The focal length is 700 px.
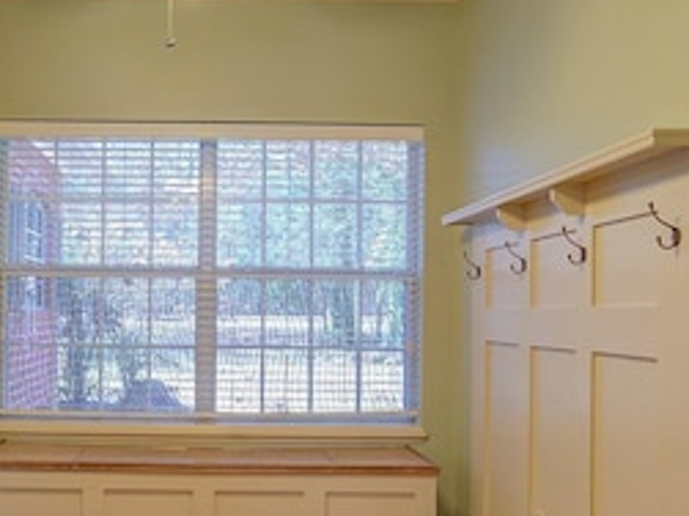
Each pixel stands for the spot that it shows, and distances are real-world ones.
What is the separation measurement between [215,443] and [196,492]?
46 cm

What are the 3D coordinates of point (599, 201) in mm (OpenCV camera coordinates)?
(747, -161, 2414)

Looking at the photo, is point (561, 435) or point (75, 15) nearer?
point (561, 435)

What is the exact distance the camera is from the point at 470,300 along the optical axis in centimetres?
351

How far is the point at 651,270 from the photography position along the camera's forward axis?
2156mm

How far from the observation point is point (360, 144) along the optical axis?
3.75 m

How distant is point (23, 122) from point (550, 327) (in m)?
2.61

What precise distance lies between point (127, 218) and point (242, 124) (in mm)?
756

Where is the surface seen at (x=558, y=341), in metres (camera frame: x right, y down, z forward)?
(0.70, 0.30, 2.62)

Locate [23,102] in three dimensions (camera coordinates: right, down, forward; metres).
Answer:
(-1.65, -0.79, 3.38)

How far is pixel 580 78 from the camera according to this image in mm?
2625

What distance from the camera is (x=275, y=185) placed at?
3.67m

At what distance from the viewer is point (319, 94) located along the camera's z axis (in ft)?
12.1

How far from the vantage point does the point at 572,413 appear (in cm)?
252

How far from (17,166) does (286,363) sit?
1.73 m

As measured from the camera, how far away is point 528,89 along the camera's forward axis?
3.02 meters

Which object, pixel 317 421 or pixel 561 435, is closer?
pixel 561 435

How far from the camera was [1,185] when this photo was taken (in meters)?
3.38

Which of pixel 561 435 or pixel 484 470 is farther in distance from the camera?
pixel 484 470

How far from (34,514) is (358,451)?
5.04 feet

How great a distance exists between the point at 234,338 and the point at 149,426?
0.63 m
